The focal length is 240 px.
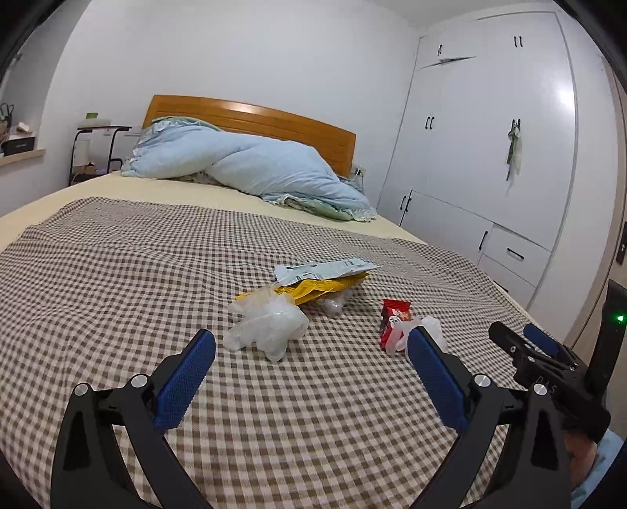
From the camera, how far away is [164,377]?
0.061 m

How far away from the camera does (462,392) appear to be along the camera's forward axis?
5.8 cm

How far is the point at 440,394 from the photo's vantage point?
0.226 ft

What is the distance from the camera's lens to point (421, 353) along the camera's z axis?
8.9 cm

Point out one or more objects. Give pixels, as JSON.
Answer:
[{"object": "small side table", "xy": [102, 129]}, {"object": "crumpled clear plastic bag", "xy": [270, 327]}, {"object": "grey mailer", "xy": [321, 276]}, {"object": "checked bedspread", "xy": [118, 298]}, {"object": "red snack wrapper", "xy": [395, 317]}]

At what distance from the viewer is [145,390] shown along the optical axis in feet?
0.164
